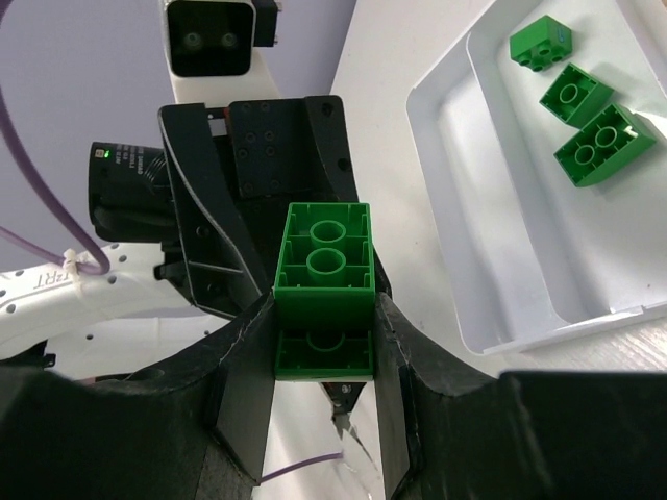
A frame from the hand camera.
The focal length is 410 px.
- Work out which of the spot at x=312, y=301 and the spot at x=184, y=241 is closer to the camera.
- the spot at x=312, y=301
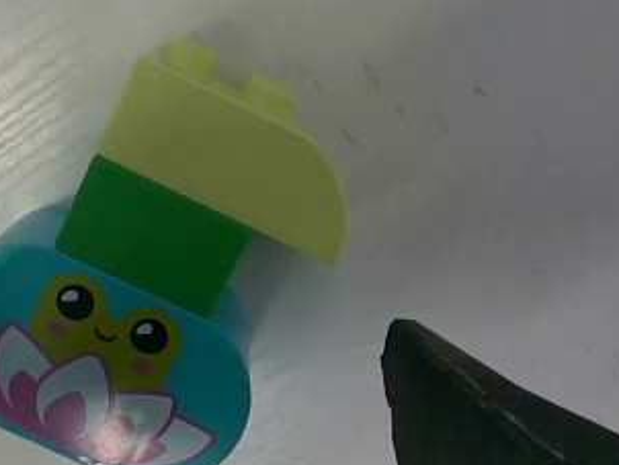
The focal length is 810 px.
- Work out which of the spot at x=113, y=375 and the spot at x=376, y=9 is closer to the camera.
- the spot at x=113, y=375
